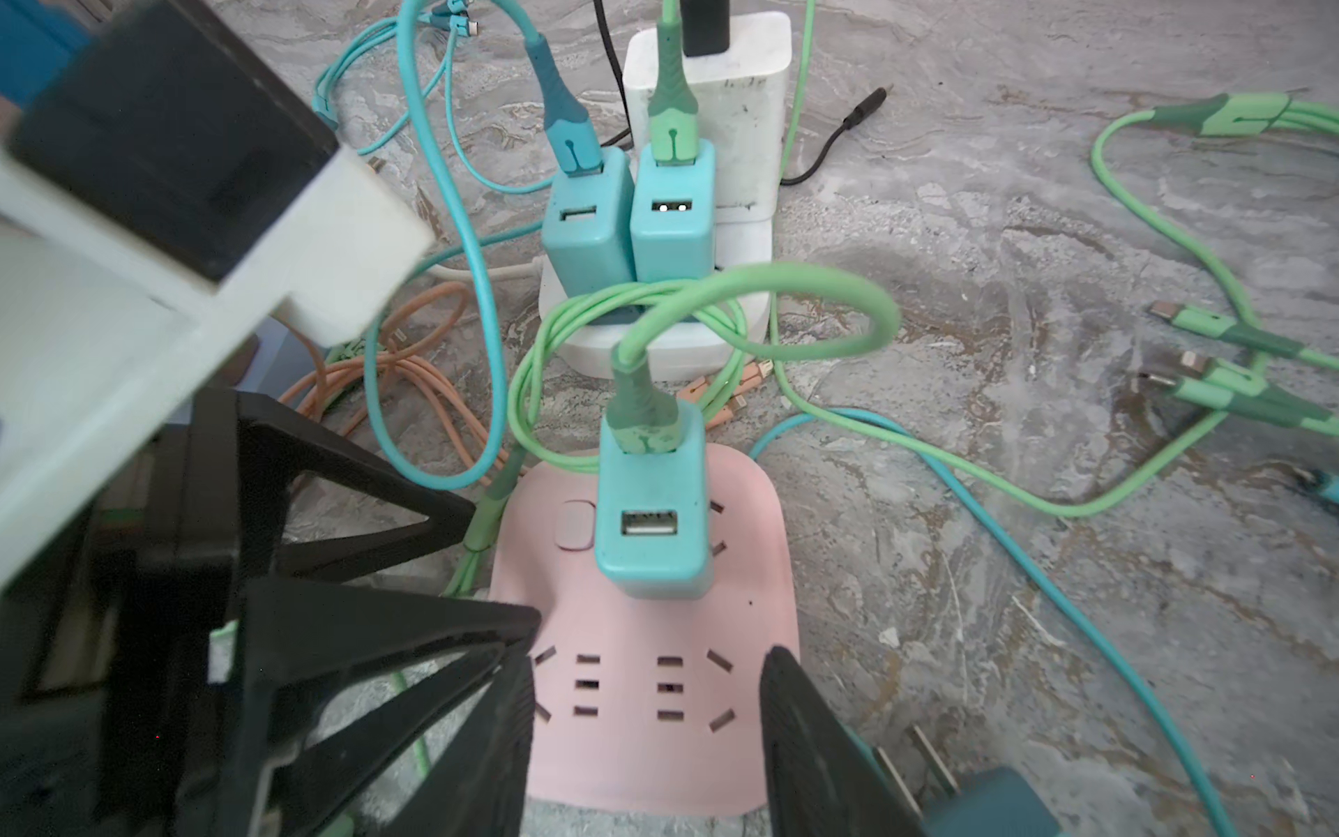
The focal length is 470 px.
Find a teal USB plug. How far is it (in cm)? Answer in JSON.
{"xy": [653, 522], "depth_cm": 10.5}
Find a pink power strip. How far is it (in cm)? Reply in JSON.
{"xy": [653, 724], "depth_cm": 13.0}
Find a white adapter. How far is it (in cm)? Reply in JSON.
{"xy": [724, 109], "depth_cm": 15.4}
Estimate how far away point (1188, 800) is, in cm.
12.9
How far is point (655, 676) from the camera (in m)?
0.135
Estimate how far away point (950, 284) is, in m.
0.201
